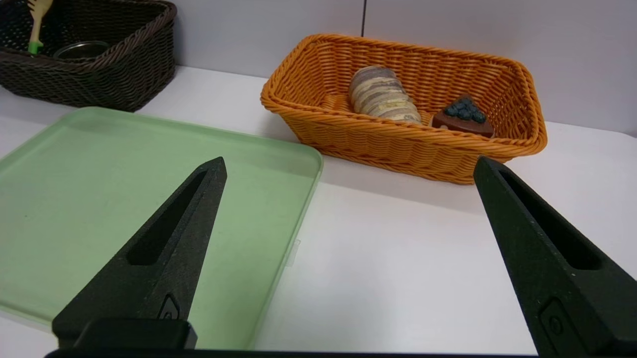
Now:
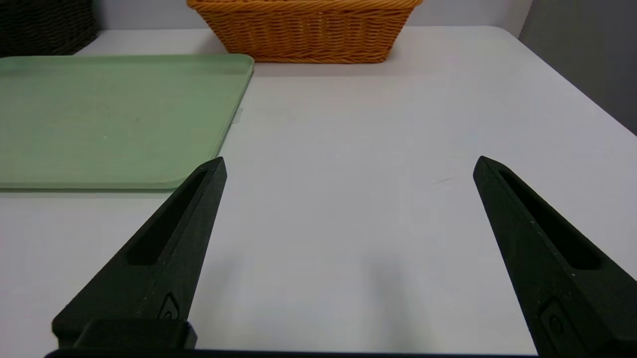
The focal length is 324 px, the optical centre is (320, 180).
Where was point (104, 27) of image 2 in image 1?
[182, 62]
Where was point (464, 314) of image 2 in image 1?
out of view
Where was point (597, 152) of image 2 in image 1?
out of view
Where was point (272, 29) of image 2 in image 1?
[350, 137]
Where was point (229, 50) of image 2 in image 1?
[299, 139]
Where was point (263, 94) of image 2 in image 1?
[327, 216]
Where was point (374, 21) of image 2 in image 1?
[475, 157]
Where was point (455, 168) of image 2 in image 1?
out of view
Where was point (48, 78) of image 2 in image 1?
[118, 143]
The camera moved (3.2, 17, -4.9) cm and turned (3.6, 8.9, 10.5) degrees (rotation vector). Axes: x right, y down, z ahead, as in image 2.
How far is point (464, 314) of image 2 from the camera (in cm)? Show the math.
Same point in image 1: out of view, so can't triangulate
Depth by eye ≈ 18.8 cm
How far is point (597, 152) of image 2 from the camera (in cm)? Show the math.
Same point in image 1: out of view, so can't triangulate
Depth by eye ≈ 29.8 cm
